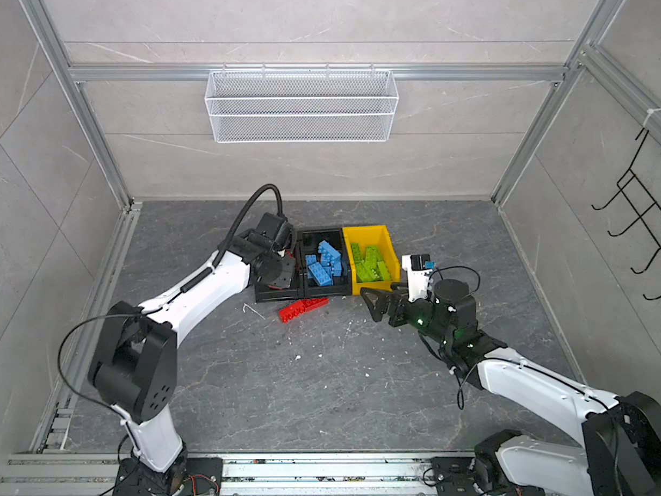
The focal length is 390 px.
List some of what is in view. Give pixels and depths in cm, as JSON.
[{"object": "green long lego brick", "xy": [371, 254], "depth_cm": 105.1}, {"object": "green lego brick", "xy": [383, 272], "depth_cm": 101.9}, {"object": "green lego brick", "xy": [366, 271], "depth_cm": 103.4}, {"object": "blue long lego brick", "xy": [324, 280], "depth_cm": 99.7}, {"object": "white wire mesh basket", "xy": [241, 110], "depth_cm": 90.3}, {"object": "aluminium base rail", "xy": [36, 494], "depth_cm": 73.5}]
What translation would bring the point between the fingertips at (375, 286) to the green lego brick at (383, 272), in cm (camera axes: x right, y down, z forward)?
5.4, -1.4, 16.4
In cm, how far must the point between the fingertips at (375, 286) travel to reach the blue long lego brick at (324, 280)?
17.4
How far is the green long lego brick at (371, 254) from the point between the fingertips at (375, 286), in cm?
20.7
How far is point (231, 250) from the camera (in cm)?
63.4
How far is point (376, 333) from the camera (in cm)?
94.7
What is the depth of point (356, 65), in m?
0.93
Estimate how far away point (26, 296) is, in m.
0.82
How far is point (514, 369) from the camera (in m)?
0.57
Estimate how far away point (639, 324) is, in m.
0.78
